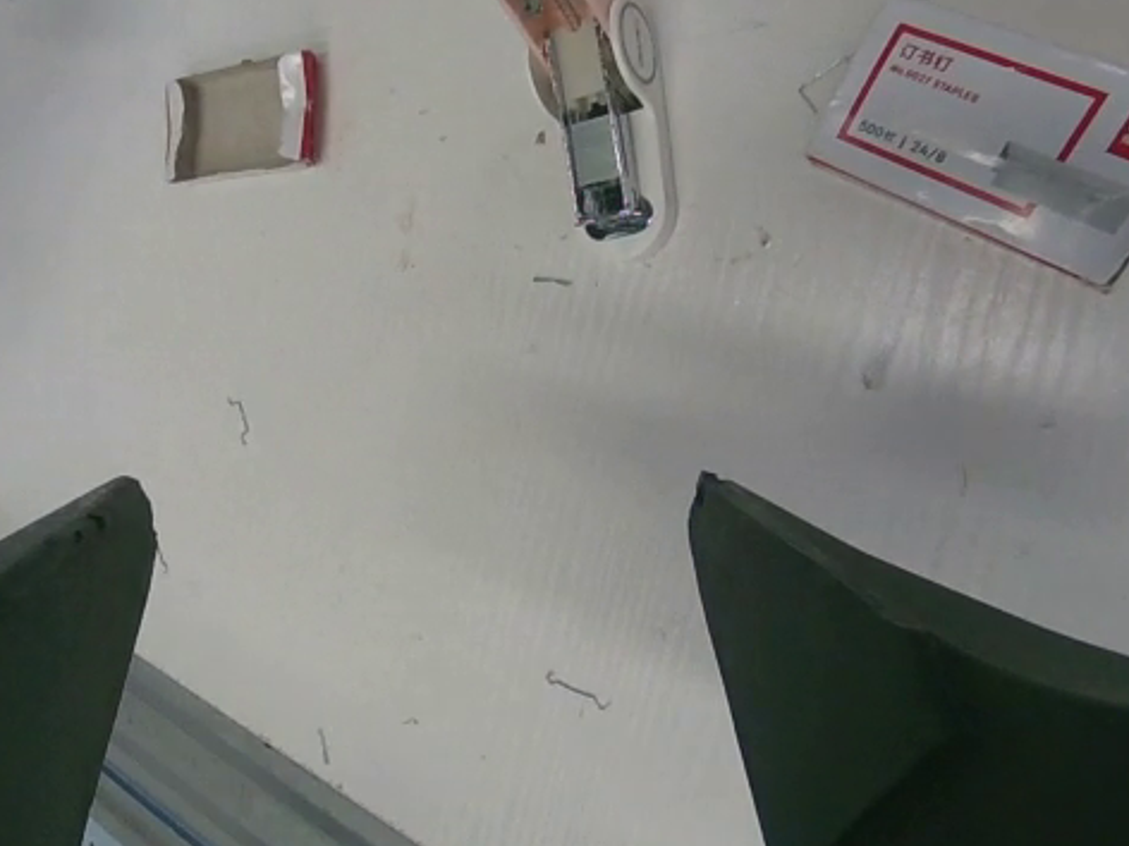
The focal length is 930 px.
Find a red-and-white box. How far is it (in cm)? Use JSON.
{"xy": [1046, 149], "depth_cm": 18.6}
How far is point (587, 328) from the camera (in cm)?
26.4
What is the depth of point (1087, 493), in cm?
19.6
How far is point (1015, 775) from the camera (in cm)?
6.9
